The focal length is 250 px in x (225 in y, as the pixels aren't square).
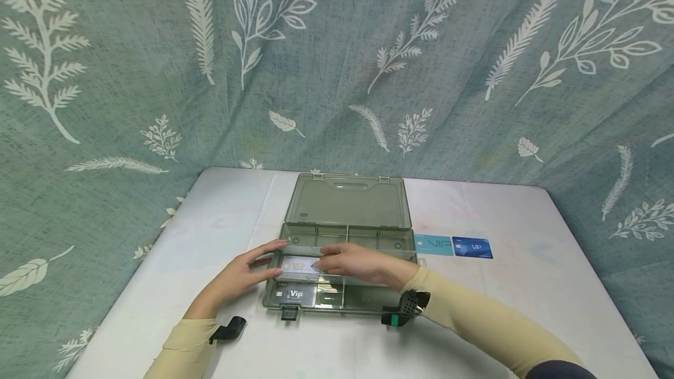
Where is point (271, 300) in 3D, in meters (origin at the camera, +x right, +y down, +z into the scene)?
(-0.155, 0.247, 0.505)

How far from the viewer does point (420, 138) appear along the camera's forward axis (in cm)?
63.7

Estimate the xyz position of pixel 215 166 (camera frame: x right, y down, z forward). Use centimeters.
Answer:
(-40.7, -7.4, 77.3)

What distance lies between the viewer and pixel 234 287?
0.45 m

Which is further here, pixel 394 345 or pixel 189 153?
pixel 189 153

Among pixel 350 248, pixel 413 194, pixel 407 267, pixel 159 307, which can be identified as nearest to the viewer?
pixel 407 267

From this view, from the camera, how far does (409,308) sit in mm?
360

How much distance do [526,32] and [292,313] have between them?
27.55 inches

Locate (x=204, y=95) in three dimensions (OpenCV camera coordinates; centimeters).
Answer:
(-30.8, -21.8, 53.9)

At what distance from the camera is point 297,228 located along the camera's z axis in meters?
0.61

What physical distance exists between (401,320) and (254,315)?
29.7 cm

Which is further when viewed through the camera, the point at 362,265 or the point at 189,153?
the point at 189,153

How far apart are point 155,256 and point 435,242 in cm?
64.4

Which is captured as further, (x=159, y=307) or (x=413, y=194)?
(x=413, y=194)

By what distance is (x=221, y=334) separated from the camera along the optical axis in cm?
42.9

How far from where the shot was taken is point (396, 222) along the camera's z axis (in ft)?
2.05

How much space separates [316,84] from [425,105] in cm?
25.0

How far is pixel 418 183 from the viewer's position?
2.425 ft

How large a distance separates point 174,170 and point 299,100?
356mm

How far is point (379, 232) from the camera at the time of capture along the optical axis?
0.60 m

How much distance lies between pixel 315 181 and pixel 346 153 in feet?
0.41

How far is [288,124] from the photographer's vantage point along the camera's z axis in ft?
2.09

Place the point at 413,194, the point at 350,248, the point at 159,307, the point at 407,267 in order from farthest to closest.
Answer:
the point at 413,194, the point at 159,307, the point at 350,248, the point at 407,267
